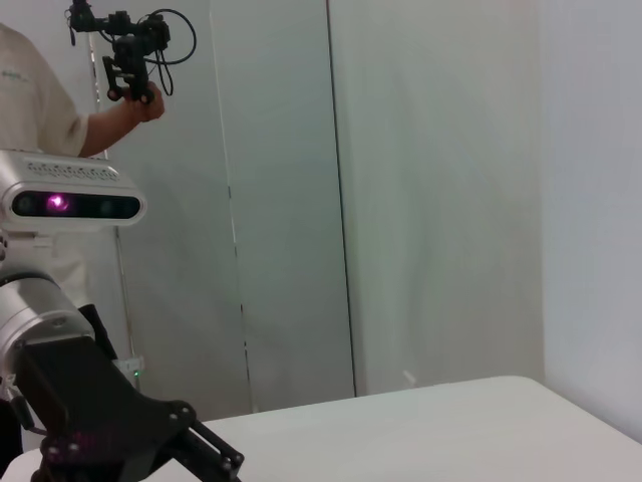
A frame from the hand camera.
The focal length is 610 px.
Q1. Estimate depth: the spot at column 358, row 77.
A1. 163 centimeters

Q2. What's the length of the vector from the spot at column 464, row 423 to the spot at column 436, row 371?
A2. 69 centimeters

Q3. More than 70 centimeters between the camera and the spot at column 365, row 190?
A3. Yes

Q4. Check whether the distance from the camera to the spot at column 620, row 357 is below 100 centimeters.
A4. Yes

